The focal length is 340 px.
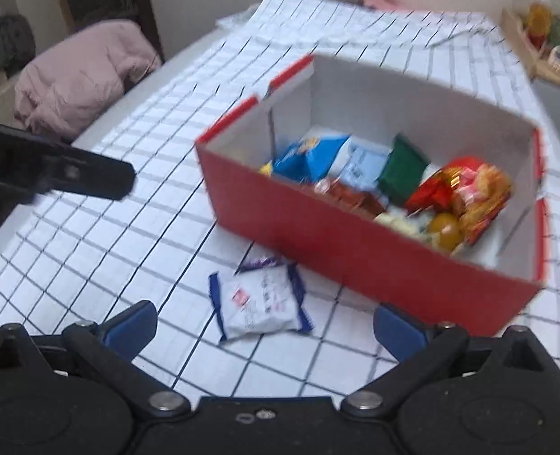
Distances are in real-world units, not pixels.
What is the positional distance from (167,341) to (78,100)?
89.4 centimetres

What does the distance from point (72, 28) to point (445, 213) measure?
94.21 inches

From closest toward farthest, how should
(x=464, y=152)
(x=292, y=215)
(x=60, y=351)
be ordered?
1. (x=60, y=351)
2. (x=292, y=215)
3. (x=464, y=152)

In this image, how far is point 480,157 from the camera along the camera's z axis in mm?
334

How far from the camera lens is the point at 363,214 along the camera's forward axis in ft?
0.668

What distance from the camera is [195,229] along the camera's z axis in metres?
0.345

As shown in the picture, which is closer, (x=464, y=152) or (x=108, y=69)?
(x=464, y=152)

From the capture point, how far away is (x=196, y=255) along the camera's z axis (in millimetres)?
324

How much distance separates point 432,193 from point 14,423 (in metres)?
0.342

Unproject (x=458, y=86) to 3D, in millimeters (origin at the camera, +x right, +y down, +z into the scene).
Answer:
(335, -261, 522)

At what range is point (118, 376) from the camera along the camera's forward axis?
2.41 inches

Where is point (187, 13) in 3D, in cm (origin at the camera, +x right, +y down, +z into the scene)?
(-34.5, -81.6, 106.4)

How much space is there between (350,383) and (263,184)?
0.167m

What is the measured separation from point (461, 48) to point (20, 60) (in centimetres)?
209.3

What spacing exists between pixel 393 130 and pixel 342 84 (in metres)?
0.083

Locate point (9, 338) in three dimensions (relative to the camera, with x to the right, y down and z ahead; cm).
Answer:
(-7.3, 3.1, 6.6)

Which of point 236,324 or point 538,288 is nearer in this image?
point 538,288

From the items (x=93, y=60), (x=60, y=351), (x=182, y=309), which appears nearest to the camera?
(x=60, y=351)

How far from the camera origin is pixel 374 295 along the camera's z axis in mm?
274

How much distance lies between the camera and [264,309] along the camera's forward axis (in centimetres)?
26.7

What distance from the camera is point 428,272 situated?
0.206 m

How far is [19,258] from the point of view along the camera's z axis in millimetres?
330

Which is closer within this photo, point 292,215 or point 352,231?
point 352,231
